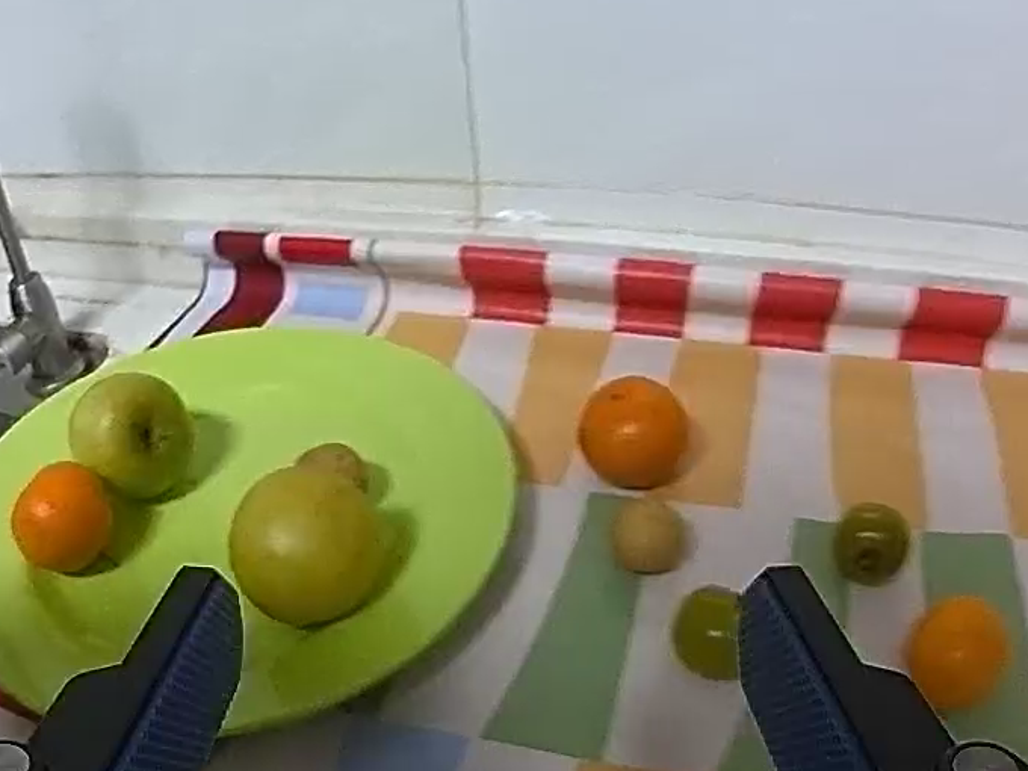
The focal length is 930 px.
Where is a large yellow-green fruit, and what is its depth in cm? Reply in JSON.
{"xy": [307, 546], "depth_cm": 27.4}
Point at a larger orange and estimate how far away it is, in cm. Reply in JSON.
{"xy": [632, 433], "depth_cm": 33.3}
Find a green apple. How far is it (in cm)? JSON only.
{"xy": [133, 436], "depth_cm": 32.6}
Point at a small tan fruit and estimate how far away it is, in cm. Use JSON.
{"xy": [647, 534], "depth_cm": 30.1}
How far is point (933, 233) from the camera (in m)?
0.385
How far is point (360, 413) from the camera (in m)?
0.382
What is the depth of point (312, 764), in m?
0.250
